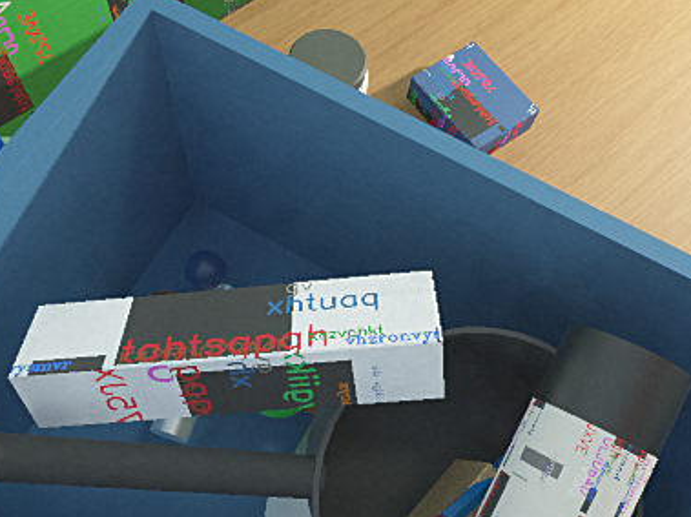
1. Give the depth of the box @ x=473, y=101 relative to the camera. In centimeters, please.
61.9
2. Give the depth of the ball @ x=205, y=270 relative to the camera. In centimeters, please.
49.5
3. Give the depth of the spot at x=132, y=426 relative to the camera. In centimeters, please.
51.6
4. Give the depth of the spot at x=159, y=463 relative to the camera. In centimeters, please.
33.8
5. Give the depth of the spot at x=290, y=210 relative to the camera. In centimeters, please.
51.7
6. Give the depth of the spot at x=232, y=432 relative to the camera. In centimeters, please.
52.0
7. I need to know if the spot at x=241, y=488 is closer than 44 centimeters to the camera.
Yes
